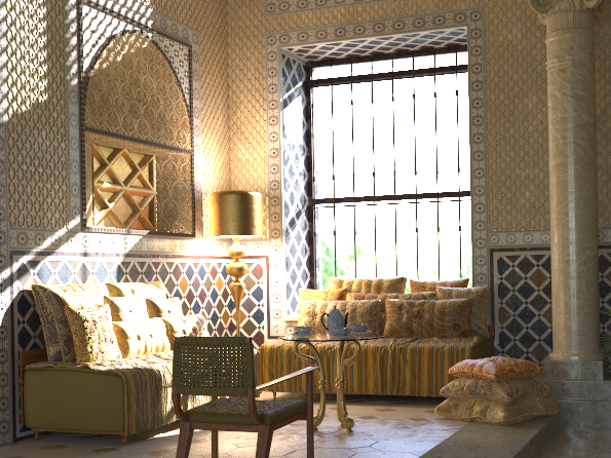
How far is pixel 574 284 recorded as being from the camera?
10.8 m

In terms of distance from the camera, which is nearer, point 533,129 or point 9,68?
point 9,68

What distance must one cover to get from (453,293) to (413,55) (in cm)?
393

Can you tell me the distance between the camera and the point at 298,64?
46.3ft

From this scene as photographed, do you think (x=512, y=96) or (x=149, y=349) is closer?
(x=149, y=349)

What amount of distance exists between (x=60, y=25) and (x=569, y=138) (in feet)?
19.7

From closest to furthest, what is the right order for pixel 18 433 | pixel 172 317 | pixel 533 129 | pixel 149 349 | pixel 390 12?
pixel 18 433 < pixel 149 349 < pixel 172 317 < pixel 533 129 < pixel 390 12

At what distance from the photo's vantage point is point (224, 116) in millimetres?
13668

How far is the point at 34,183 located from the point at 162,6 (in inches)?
142

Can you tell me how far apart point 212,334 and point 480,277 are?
3.89 metres

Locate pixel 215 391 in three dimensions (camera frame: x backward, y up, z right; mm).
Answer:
(-6410, -1147, -634)

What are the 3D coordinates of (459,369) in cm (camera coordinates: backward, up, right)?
(-1001, -157, 172)

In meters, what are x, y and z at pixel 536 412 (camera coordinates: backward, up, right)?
(-9.74, -2.00, 2.53)

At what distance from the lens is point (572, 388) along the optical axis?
1051 cm

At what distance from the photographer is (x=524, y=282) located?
1191 cm

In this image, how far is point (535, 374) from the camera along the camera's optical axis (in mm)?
9841

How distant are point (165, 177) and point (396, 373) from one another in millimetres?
4124

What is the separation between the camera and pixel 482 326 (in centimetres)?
1158

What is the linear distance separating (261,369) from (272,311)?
1563mm

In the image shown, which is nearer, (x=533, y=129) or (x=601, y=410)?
(x=601, y=410)

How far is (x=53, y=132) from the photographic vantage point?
1013 cm

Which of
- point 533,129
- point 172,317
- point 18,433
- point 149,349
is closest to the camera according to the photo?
point 18,433

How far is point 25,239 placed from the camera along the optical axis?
9621mm
